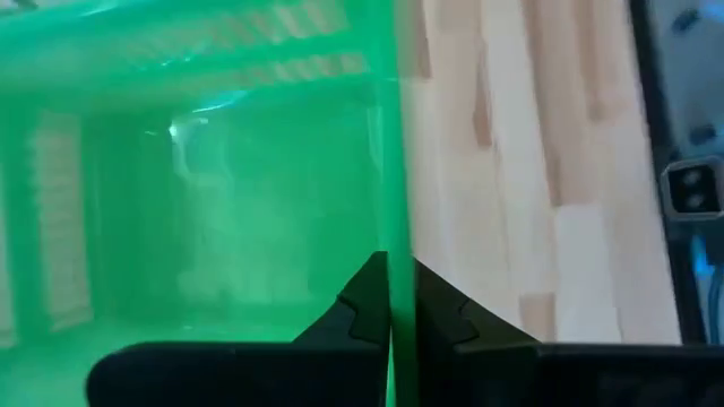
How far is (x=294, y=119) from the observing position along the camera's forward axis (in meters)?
0.285

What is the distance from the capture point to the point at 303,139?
284 millimetres

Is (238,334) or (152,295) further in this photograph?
(152,295)

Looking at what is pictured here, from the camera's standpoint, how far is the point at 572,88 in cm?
32.0

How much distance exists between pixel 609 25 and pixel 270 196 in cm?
33.5

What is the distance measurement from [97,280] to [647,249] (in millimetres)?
470

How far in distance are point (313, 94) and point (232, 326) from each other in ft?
0.626

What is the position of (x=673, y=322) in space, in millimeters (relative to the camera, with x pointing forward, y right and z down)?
(306, 261, 98)

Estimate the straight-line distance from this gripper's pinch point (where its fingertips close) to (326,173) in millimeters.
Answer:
183

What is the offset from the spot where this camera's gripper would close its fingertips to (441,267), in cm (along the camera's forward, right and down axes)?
(19.4, 5.4, 3.1)

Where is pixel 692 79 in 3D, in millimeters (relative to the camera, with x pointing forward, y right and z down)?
(324, 293, -114)

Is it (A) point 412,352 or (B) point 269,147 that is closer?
(A) point 412,352

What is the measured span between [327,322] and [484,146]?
281 mm

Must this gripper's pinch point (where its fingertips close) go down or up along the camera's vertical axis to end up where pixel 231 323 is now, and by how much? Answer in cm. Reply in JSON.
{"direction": "down", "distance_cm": 7.3}

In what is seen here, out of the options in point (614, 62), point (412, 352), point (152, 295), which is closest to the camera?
point (412, 352)

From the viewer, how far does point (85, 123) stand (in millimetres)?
308

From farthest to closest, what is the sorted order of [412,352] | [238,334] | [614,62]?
1. [614,62]
2. [238,334]
3. [412,352]

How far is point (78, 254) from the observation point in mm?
309

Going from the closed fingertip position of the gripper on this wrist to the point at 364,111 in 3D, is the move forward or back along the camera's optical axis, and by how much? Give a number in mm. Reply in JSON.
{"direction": "forward", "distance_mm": 164}

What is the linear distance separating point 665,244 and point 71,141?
515mm

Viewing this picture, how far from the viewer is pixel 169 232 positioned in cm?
30.3

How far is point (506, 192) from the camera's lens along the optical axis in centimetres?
31.0

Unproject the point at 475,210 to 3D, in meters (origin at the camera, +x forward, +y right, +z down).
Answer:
(0.308, 0.093, 0.003)

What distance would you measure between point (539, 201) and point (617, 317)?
4.58 inches

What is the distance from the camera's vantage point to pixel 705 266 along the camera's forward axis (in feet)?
0.985

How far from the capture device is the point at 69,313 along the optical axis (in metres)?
0.299

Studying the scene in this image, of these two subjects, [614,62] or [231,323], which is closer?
[231,323]
